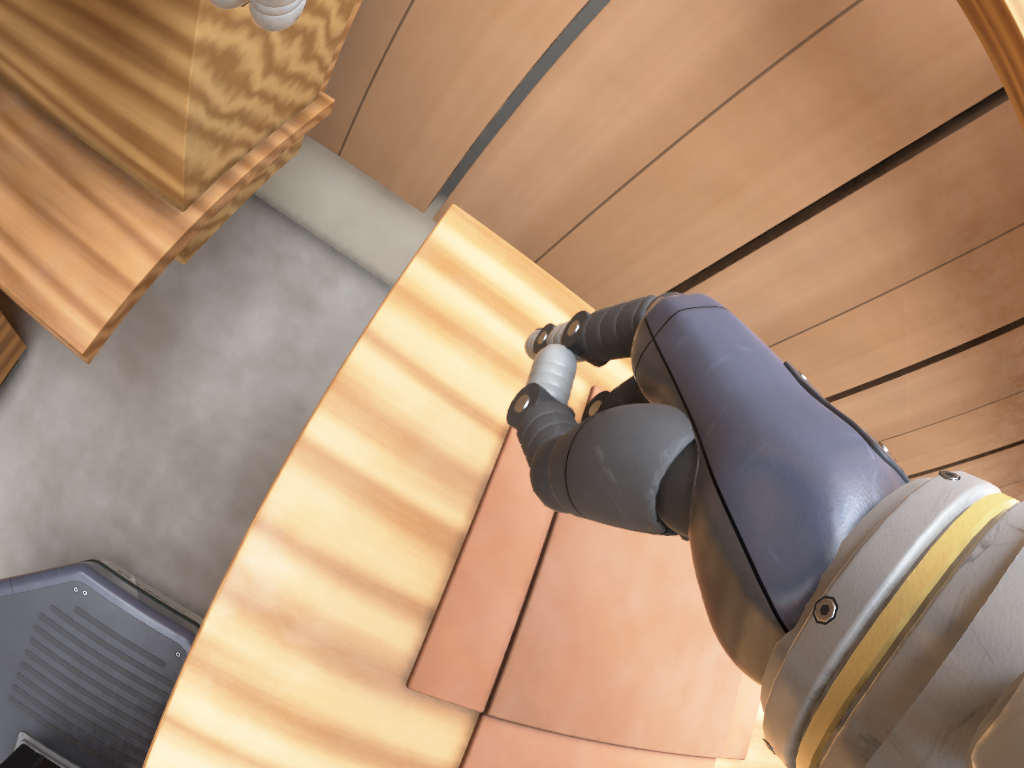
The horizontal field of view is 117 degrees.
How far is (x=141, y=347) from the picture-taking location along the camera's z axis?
84.6cm

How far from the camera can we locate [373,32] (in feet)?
2.004

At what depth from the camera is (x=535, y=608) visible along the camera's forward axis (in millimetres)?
280

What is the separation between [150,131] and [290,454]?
383mm

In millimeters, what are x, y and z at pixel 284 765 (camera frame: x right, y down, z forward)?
(-115, 193, 184)

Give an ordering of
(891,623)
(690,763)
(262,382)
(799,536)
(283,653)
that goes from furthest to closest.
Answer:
1. (262,382)
2. (690,763)
3. (283,653)
4. (799,536)
5. (891,623)

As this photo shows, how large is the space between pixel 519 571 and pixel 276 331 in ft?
3.067

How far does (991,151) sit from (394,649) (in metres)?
0.862

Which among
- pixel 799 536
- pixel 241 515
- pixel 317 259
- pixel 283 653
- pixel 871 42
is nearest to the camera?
pixel 799 536

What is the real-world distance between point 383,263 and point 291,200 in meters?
0.279

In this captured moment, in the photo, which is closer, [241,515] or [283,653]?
[283,653]

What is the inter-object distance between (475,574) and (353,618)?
0.074 meters

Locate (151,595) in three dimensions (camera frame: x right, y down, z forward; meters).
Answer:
(-0.577, 0.339, 0.610)

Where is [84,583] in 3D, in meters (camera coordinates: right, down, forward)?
(-0.609, 0.284, 0.493)

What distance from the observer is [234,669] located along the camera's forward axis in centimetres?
19.2

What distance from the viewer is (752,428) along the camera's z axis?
8.1cm

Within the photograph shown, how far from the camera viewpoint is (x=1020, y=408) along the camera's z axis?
0.680 metres

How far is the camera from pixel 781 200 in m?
0.629

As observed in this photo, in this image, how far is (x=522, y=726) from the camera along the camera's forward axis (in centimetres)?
25.2

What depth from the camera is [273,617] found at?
0.213 metres

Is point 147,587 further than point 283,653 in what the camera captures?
Yes

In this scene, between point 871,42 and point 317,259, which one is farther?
point 317,259

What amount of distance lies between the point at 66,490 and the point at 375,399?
89.2 centimetres
